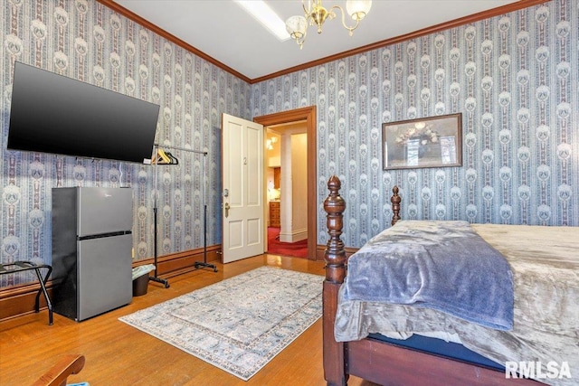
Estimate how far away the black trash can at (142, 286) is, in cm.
276.8
